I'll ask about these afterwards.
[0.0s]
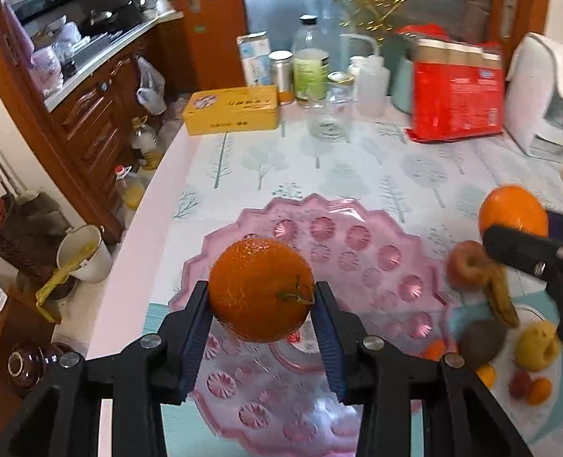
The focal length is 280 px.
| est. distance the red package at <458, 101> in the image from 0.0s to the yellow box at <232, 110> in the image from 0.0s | 43.9 cm |
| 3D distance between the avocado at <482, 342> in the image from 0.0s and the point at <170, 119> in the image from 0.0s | 207.2 cm |
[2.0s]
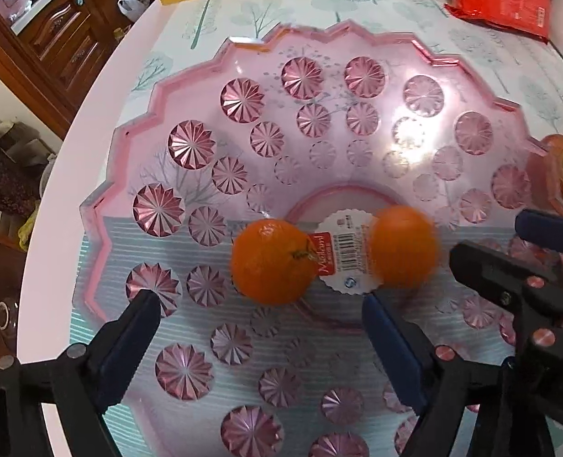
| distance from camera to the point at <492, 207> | 14.5 cm |
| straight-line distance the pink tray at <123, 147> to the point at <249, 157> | 7.8 cm |
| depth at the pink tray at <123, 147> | 12.8 cm |
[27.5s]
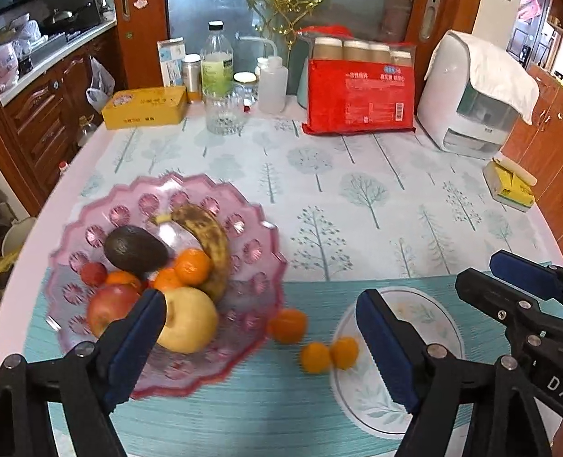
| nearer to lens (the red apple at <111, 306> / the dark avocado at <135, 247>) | the red apple |
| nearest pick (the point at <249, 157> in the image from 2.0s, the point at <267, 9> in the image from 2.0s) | the point at <249, 157> in the image from 2.0s |
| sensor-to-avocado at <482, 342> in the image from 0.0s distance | 22.7 cm |
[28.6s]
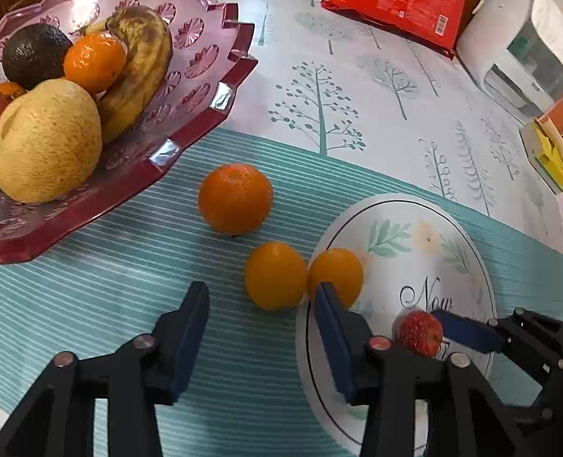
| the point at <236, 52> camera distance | 13.1 cm |
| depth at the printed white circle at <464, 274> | 20.5 cm |
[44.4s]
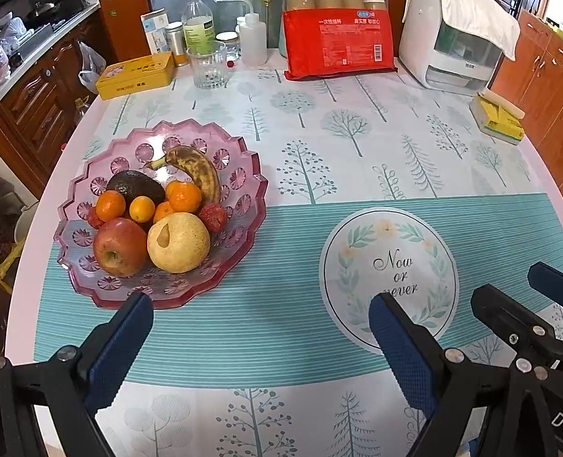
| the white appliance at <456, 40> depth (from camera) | 44.1 cm |
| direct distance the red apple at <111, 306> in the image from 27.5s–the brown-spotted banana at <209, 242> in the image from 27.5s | 13.3 cm |
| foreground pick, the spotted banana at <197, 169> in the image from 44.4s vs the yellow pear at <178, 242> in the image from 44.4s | the yellow pear |
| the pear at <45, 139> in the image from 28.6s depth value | 8.4 cm |
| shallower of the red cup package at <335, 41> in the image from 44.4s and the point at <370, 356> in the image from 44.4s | the point at <370, 356> in the image from 44.4s |
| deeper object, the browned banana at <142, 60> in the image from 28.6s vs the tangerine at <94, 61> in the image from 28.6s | the browned banana |
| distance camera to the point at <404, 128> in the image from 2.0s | 17.1 cm |
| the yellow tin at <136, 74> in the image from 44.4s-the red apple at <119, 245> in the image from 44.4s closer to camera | the red apple |
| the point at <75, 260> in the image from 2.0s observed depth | 17.8 cm |
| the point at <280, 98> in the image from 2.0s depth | 16.7 cm |
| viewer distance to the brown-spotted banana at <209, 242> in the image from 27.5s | 31.4 cm |
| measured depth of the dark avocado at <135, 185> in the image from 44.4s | 32.3 cm |
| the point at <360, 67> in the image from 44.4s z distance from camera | 54.4 cm |
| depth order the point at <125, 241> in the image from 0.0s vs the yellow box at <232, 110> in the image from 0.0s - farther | the yellow box at <232, 110> in the image from 0.0s |
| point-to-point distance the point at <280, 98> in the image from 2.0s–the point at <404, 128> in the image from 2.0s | 8.6 cm |
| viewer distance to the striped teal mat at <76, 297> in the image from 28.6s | 12.1 cm |
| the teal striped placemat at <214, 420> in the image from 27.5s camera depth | 23.9 cm |
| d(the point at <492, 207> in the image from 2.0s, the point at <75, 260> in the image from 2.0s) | 30.6 cm |
